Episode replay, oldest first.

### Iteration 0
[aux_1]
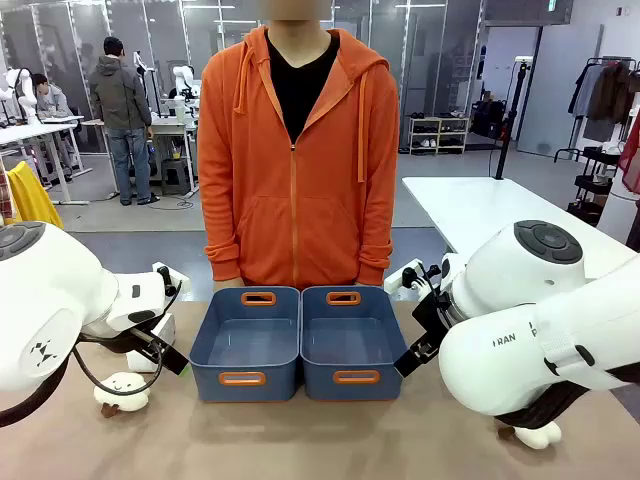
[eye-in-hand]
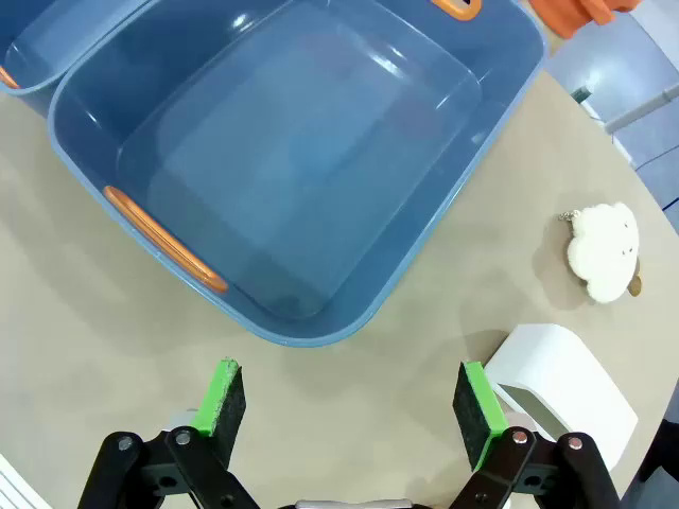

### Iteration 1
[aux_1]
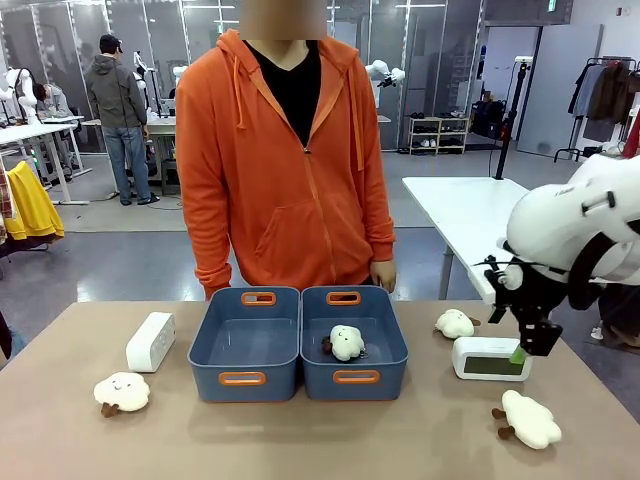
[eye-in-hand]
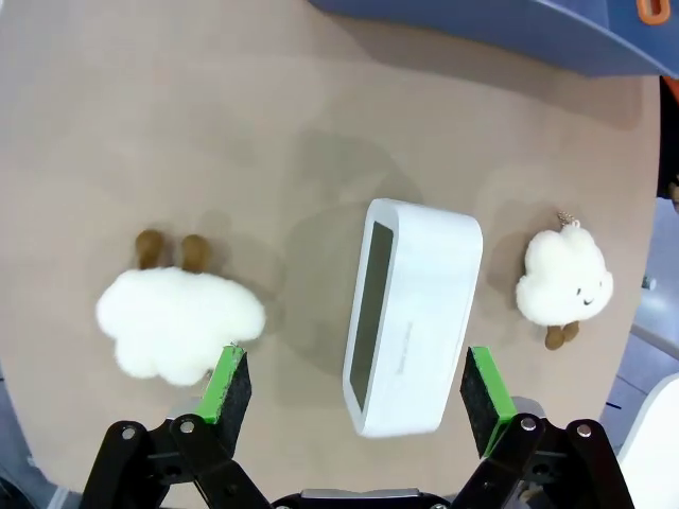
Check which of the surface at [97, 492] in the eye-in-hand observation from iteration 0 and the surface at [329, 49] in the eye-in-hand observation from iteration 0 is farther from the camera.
the surface at [329, 49] in the eye-in-hand observation from iteration 0
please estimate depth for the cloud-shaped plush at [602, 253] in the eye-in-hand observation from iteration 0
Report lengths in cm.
25.9 centimetres
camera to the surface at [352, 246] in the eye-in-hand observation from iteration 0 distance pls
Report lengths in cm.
25.2 centimetres
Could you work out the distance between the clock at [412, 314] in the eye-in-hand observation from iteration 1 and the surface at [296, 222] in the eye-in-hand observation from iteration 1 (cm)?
9.5 centimetres
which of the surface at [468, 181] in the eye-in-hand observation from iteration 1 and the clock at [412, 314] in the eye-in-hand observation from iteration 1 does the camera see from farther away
the surface at [468, 181] in the eye-in-hand observation from iteration 1
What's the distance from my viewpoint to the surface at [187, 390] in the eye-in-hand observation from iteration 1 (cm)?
25.1 centimetres
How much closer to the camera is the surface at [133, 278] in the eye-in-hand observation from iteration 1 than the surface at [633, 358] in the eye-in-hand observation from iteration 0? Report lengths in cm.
10.1 centimetres
